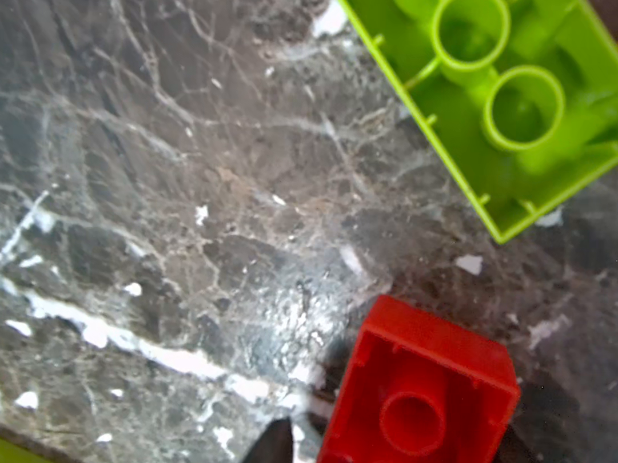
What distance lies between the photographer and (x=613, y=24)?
0.222ft

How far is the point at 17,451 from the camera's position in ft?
0.48

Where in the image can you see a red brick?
[426, 374]

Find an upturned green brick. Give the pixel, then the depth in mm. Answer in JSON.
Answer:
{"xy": [475, 43], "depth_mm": 72}

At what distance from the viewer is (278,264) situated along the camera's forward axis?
0.10 metres

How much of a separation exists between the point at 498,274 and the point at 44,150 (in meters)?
0.13

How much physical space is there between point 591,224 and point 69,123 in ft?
0.46

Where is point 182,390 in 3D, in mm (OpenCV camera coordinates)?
(-35, 43, 122)

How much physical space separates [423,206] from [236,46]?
0.06m

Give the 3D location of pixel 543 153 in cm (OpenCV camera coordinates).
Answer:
(4.9, -1.5, 7.2)

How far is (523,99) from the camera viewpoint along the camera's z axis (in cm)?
6.4

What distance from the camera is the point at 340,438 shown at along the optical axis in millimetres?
84

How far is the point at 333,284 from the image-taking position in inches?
3.93

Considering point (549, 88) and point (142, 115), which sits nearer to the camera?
point (549, 88)

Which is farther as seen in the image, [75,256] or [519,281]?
[75,256]

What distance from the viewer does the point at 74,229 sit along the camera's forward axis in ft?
0.42

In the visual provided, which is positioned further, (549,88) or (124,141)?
(124,141)

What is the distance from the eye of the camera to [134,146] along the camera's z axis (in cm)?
11.5

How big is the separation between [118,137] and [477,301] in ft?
0.34
